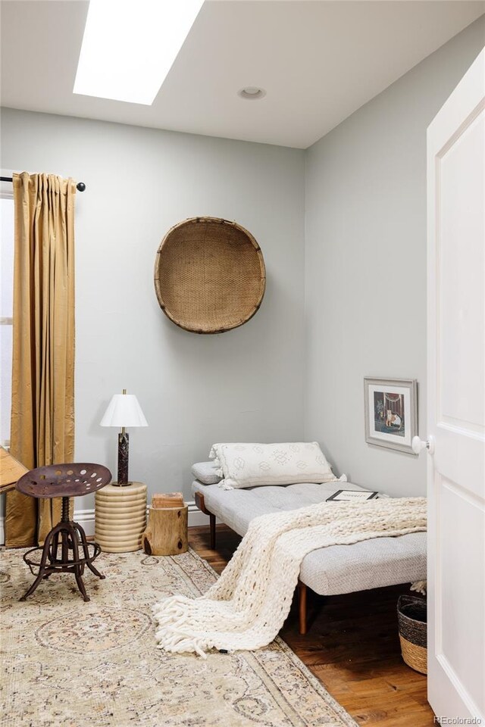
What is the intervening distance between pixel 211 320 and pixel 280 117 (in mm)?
1410

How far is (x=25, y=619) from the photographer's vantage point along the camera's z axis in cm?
264

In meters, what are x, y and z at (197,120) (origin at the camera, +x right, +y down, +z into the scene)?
(-0.30, -1.61, 3.96)

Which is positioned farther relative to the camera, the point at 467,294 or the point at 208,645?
the point at 208,645

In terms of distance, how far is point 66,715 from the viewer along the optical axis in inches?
75.0

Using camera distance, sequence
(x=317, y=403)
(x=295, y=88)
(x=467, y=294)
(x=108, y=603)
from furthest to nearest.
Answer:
(x=317, y=403) > (x=295, y=88) > (x=108, y=603) > (x=467, y=294)

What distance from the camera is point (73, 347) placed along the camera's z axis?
3.85m

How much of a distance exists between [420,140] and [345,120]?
0.90 metres

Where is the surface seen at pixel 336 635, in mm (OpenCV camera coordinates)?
(394, 1147, 2529)

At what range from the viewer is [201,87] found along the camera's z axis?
11.4 ft

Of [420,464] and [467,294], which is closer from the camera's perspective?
[467,294]

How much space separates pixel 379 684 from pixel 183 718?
0.72 m

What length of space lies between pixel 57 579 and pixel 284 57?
117 inches

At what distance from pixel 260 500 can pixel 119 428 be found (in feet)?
3.96

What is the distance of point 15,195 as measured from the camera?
12.2 feet

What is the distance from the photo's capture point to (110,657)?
2.28 meters

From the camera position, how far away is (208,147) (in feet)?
14.0

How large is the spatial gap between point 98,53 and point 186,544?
292cm

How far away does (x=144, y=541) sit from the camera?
141 inches

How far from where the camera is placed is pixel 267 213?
4.44 m

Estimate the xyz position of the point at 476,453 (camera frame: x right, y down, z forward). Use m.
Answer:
(0.62, 0.24, 1.60)

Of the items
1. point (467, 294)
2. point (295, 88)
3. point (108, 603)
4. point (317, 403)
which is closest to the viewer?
point (467, 294)

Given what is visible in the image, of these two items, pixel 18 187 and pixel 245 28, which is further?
pixel 18 187
